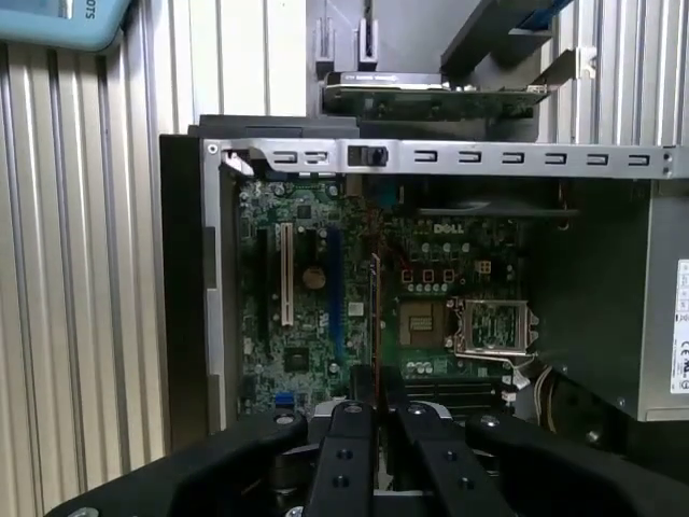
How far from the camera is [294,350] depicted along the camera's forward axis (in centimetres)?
37.4

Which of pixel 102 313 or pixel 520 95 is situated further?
pixel 102 313

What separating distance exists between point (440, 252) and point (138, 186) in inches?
10.63

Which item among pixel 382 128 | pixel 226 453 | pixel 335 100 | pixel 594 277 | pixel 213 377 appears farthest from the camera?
pixel 382 128

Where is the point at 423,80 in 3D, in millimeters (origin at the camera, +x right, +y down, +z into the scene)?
(55, -129, 297)

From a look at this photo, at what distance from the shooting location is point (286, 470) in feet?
0.355

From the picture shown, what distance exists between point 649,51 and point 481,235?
0.229 meters

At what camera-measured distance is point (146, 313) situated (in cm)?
37.8

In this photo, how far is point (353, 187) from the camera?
33.9 centimetres

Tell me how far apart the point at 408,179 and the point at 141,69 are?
264mm

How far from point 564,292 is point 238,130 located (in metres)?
0.258

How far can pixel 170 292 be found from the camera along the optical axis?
21.1 centimetres

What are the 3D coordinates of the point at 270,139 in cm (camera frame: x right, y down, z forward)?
(-3.6, -5.9, 20.3)

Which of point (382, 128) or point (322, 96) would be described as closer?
point (322, 96)

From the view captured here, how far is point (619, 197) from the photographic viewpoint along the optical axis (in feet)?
0.842

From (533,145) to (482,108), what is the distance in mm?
127

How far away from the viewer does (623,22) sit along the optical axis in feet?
1.240

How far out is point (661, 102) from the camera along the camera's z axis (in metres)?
0.385

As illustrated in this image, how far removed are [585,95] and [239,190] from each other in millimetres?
321

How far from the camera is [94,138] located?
362 millimetres

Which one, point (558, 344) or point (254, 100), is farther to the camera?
point (254, 100)

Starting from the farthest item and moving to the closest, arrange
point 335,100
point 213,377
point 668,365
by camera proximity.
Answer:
point 335,100
point 668,365
point 213,377

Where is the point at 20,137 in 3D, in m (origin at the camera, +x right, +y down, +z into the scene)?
(-0.278, -0.108, 0.360)
